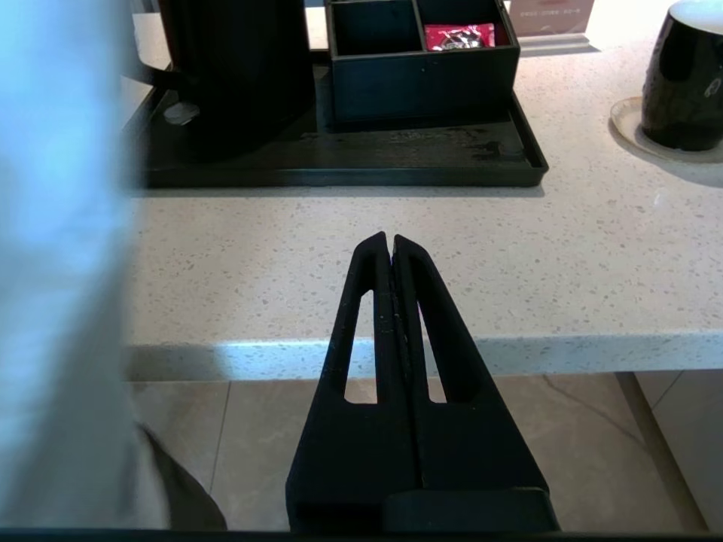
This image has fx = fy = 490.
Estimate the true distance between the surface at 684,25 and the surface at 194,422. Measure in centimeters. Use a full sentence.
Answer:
As the crow flies, the surface at 684,25 to the surface at 194,422 is 121.2 centimeters.
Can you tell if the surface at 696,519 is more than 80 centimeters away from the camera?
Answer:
yep
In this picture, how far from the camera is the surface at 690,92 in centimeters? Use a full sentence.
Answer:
The surface at 690,92 has a depth from the camera of 37.9 centimeters.
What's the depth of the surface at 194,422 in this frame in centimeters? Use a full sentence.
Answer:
Seen from the camera, the surface at 194,422 lies at a depth of 121.2 centimeters.
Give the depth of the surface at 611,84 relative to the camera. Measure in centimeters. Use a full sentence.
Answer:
The distance from the camera to the surface at 611,84 is 51.1 centimeters.
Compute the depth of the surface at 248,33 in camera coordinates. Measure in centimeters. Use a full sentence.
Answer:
The surface at 248,33 lies at roughly 39.7 centimeters from the camera.
